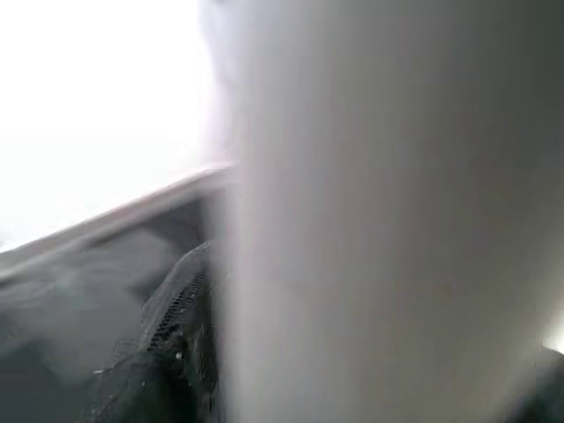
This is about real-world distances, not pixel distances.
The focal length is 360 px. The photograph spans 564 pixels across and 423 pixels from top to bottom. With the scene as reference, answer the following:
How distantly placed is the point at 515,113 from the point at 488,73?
0.049 feet

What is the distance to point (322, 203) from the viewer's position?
12.2cm

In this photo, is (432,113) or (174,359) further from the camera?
(432,113)

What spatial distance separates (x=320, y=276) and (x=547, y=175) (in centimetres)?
7.6

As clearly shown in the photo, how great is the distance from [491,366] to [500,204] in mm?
49

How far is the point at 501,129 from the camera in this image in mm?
108

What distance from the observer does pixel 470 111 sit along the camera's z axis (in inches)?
4.26

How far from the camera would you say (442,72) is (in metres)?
0.108

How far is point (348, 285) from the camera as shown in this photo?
0.116m

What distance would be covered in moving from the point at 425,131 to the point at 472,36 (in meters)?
0.029

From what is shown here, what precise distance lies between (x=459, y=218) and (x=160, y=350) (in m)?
0.095

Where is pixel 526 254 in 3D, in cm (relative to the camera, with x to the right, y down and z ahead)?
(7.8, 1.4, 11.4)

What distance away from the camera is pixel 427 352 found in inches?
4.32

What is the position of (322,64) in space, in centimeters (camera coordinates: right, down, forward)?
(1.4, -5.3, 12.8)

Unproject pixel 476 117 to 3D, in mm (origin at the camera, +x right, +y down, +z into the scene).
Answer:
(59, -29, 108)

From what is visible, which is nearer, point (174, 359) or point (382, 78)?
point (174, 359)

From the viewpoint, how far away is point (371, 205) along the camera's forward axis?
0.117 meters

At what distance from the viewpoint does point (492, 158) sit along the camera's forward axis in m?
0.110

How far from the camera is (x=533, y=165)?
10.8cm

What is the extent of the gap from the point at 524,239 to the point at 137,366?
0.378ft
